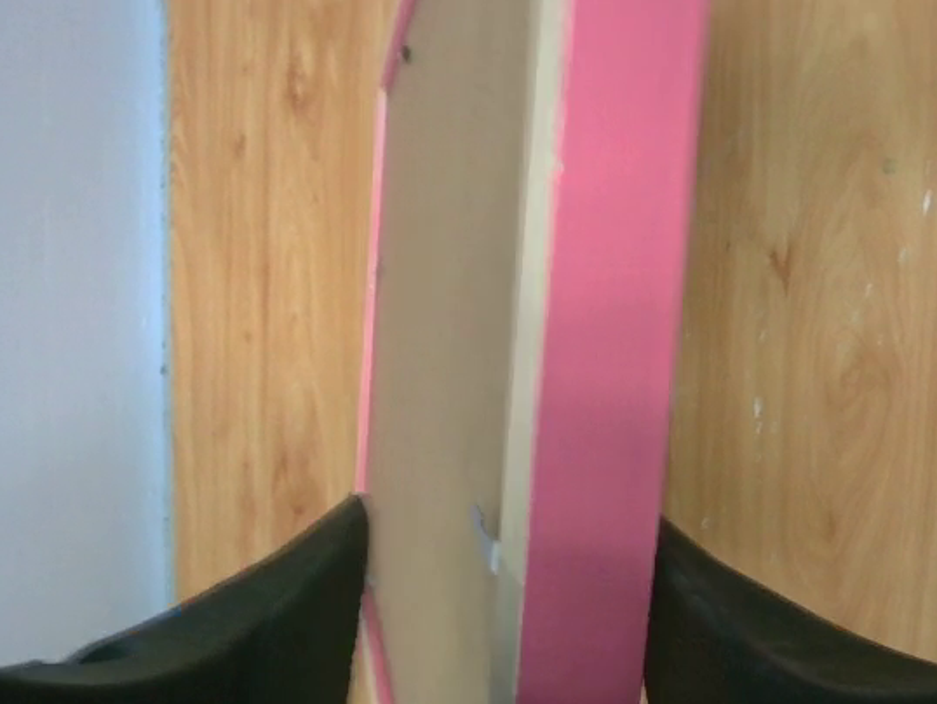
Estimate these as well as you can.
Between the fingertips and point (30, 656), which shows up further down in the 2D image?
Point (30, 656)

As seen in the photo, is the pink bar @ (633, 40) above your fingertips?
Yes

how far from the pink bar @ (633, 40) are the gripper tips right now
About 88 millimeters

